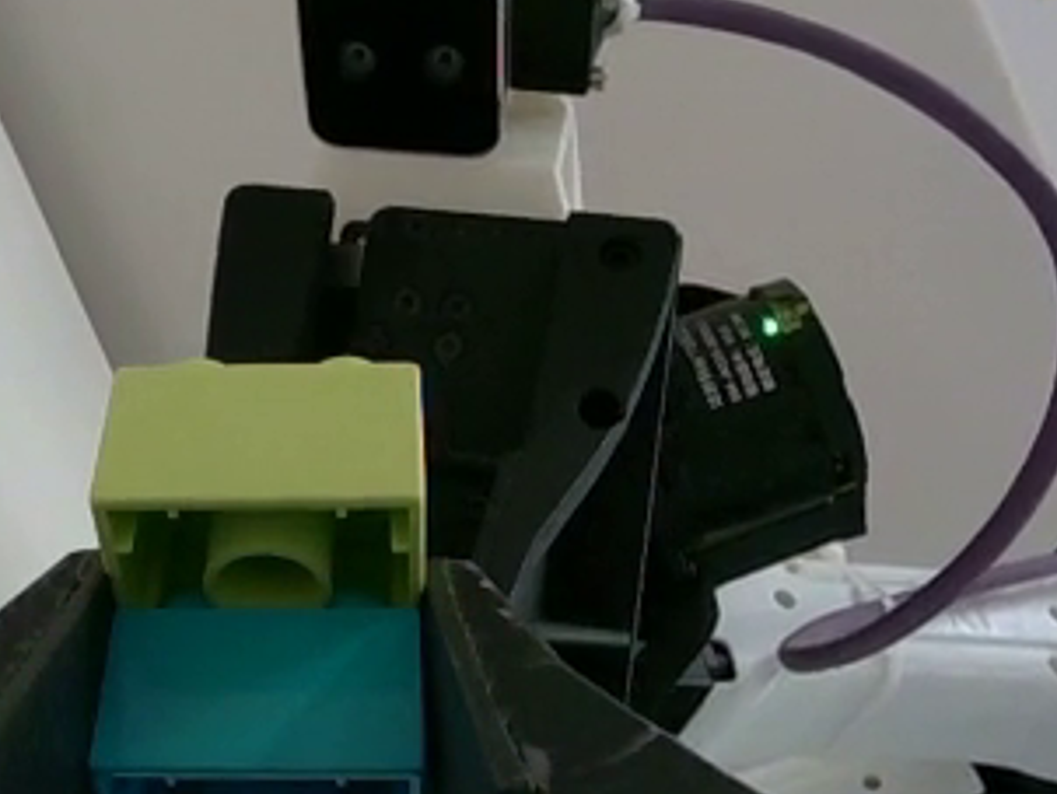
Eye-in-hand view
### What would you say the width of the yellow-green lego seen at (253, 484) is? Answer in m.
roughly 0.031 m

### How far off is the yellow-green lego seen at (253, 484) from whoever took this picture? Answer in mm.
roughly 127 mm

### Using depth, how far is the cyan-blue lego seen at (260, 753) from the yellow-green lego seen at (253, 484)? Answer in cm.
roughly 2.5 cm

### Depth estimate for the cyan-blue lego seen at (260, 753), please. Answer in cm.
roughly 12.6 cm

